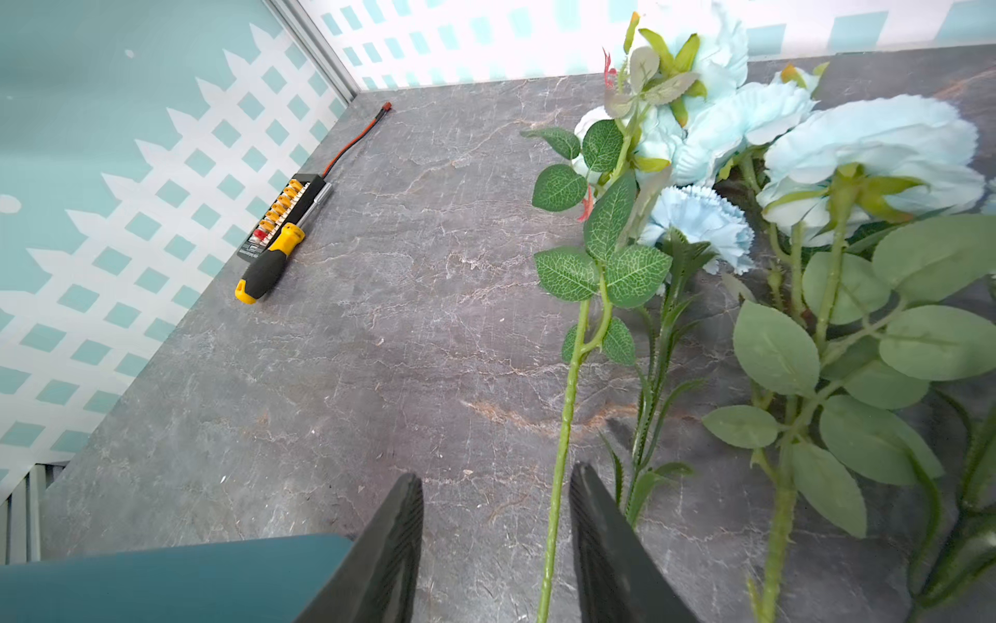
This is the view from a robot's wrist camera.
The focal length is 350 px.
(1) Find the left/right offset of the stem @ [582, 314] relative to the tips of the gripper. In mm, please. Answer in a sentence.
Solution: Centering the tool tip on the stem @ [582, 314] calls for a sideways translation of 53 millimetres right.
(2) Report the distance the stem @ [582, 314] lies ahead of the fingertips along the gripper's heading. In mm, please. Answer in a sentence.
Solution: Looking down the gripper's axis, the fingertips are behind the stem @ [582, 314] by 119 millimetres.
